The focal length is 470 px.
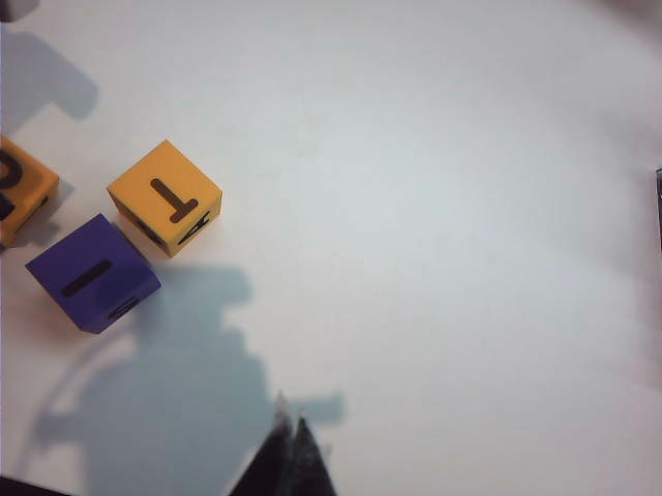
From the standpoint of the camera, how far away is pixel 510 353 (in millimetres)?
402

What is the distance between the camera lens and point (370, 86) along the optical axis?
1.391 feet

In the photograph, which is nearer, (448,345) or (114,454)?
(114,454)

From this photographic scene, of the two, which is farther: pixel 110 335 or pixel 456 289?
pixel 456 289

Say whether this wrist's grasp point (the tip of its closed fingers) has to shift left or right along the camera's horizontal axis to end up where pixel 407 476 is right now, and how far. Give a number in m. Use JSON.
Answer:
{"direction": "right", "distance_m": 0.062}

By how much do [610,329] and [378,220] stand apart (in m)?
0.24

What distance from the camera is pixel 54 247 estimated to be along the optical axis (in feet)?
0.92

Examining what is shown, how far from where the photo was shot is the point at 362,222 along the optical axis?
0.39 meters

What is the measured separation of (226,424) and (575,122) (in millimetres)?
435

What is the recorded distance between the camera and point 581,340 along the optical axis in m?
0.42

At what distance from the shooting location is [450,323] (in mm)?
393

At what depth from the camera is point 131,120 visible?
1.174ft

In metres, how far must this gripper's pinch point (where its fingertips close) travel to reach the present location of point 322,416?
0.27

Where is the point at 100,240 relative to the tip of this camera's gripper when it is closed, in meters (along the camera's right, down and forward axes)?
(-0.134, -0.041, 0.191)

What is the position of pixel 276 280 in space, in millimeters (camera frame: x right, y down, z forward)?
(-46, 26, 361)

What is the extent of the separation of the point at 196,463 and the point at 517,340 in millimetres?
274

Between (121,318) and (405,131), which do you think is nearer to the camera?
(121,318)

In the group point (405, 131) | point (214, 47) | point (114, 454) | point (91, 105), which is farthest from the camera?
point (405, 131)

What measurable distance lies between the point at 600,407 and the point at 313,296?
27.4 centimetres

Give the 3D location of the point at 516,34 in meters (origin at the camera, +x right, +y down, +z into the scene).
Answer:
(0.185, -0.218, 0.486)

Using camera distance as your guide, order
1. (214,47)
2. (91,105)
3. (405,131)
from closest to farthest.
1. (91,105)
2. (214,47)
3. (405,131)

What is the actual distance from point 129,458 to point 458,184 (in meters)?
0.34

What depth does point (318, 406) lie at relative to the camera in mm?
349

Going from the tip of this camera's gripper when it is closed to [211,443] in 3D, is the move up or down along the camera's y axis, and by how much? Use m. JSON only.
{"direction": "down", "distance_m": 0.098}

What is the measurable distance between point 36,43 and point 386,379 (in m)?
0.37

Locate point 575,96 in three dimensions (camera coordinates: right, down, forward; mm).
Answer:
(247, -155, 490)

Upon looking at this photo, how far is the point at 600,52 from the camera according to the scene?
20.26 inches
